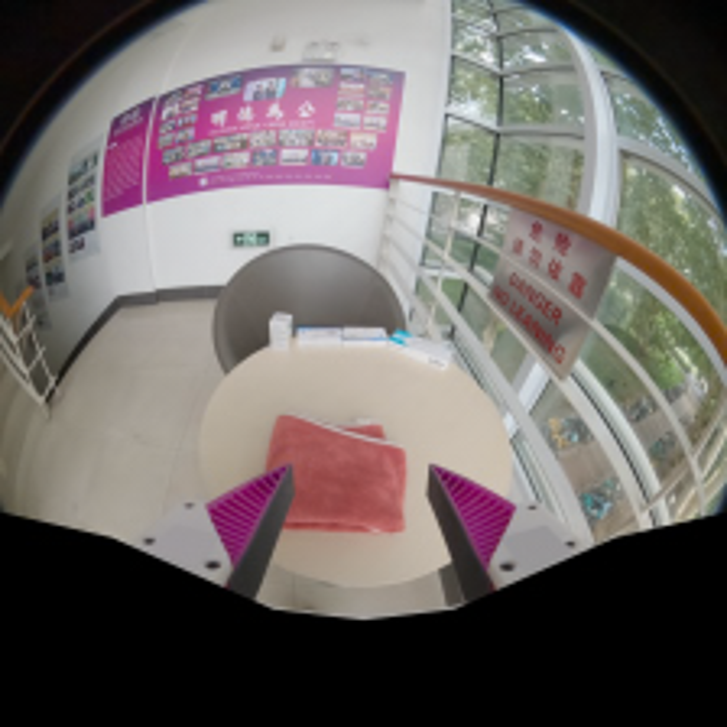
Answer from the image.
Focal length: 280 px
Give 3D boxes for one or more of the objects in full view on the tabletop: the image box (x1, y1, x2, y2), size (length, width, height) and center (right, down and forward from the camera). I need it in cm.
1. red towel: [266, 415, 406, 532], [20.3, 17.5, 5.9], [-3.7, 16.5, 39.3] cm

